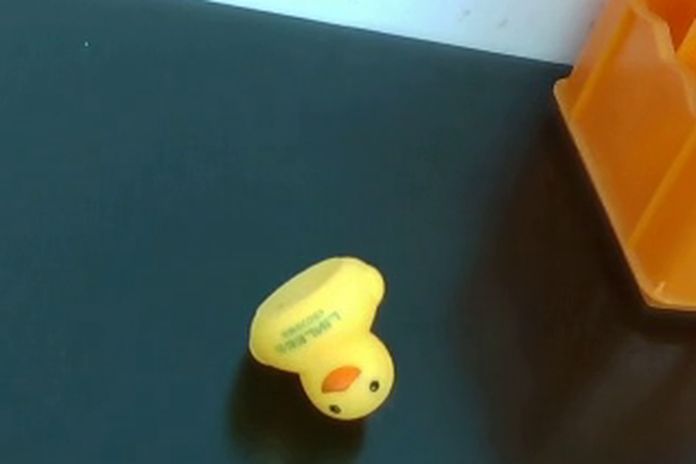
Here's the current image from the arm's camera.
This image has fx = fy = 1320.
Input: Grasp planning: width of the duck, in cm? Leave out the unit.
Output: 4.8
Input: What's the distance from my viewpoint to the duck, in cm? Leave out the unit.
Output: 42.1
